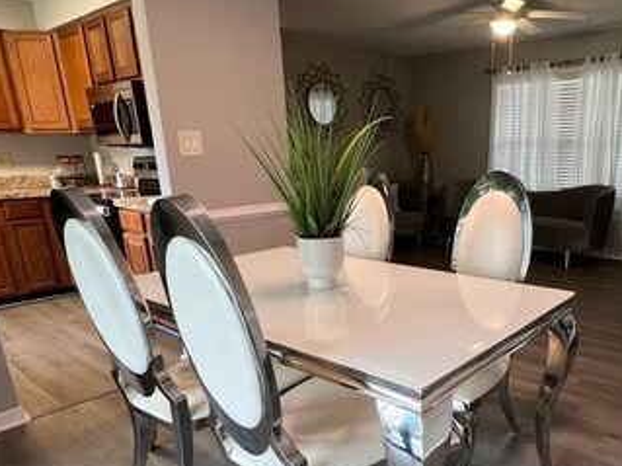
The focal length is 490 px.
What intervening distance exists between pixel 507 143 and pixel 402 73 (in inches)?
71.9

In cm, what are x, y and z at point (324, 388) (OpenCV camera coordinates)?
(5, 51, 154)

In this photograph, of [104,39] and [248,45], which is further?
[104,39]

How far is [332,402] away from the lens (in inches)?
56.8

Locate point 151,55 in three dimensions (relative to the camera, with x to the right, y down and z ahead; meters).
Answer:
(-0.75, -0.83, 2.85)

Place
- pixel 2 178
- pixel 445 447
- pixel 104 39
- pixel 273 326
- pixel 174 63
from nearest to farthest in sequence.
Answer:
pixel 445 447, pixel 273 326, pixel 174 63, pixel 104 39, pixel 2 178

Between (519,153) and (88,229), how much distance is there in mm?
5438

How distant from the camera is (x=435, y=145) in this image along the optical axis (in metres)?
6.82

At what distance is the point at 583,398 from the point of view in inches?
84.2

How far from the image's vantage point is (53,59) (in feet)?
15.3

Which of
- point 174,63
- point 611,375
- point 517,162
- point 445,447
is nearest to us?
point 445,447

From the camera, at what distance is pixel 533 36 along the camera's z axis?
5.47 metres

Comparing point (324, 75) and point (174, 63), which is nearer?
point (174, 63)

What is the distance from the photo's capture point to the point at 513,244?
71.2 inches

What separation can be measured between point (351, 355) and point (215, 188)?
6.97 feet

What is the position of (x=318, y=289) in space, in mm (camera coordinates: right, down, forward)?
(39, 207, 1707)

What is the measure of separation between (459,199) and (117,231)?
12.5 feet

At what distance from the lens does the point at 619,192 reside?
16.4 feet

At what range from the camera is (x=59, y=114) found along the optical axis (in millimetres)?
4758

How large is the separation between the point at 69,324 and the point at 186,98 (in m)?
1.99

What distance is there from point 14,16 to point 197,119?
2800mm

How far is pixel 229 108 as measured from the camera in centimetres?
313

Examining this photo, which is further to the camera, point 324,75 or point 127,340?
point 324,75
